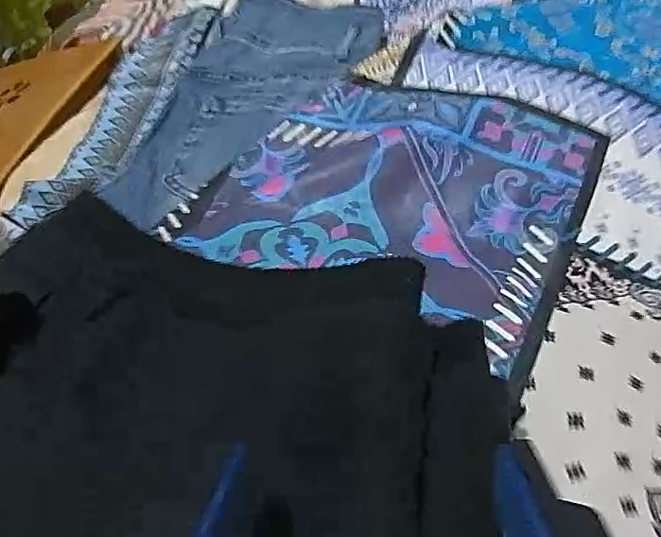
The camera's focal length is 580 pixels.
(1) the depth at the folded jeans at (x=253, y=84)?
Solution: 50.8 cm
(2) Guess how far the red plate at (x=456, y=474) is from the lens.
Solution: Can't see any red plate
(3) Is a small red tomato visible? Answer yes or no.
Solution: No
